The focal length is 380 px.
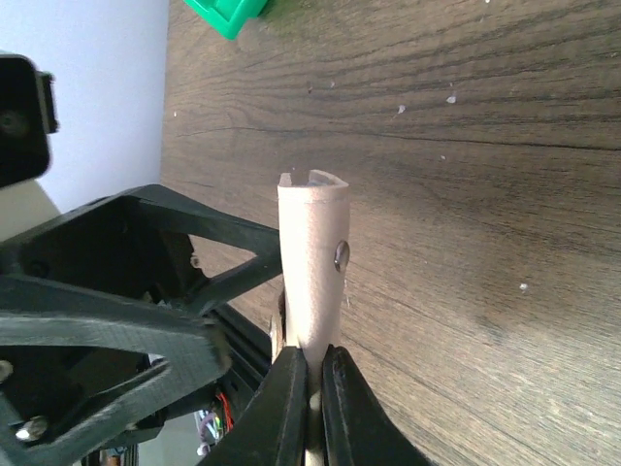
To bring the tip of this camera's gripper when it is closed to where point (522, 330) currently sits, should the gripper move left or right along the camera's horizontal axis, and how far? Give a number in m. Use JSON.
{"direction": "right", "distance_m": 0.098}

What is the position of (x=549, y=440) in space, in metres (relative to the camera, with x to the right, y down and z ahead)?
(0.107, 0.092, 0.167)

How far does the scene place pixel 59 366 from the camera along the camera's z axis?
118mm

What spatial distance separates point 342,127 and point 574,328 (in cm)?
18.0

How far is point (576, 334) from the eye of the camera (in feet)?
0.517

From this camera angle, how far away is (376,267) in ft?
0.798

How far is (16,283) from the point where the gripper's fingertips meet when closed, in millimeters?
85

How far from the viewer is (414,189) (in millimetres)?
219

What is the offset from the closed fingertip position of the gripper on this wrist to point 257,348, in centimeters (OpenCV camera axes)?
(-5.1, 7.6, 26.9)

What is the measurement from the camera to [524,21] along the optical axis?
17.1 cm

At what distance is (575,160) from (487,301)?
75 mm

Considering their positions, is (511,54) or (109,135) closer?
(511,54)

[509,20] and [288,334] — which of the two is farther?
[509,20]

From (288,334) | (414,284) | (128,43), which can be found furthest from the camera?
(128,43)

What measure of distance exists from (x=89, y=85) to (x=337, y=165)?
47.4 cm

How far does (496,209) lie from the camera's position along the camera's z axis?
183 millimetres

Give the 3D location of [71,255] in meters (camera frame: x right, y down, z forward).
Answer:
(-0.090, 0.009, 0.142)

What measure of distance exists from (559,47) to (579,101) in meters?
0.026

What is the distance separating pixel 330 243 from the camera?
0.081 metres

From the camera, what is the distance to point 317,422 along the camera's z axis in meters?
0.077

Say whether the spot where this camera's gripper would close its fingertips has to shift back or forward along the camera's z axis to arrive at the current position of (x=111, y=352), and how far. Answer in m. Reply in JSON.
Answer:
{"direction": "forward", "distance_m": 0.056}

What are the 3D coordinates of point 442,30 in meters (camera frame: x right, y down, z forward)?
(0.072, -0.109, 0.202)

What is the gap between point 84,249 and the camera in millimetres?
148

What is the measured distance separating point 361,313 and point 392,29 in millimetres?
180

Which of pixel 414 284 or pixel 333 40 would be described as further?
pixel 333 40

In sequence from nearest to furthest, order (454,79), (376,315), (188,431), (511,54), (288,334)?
(288,334) < (511,54) < (454,79) < (376,315) < (188,431)

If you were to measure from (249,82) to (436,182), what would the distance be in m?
0.232
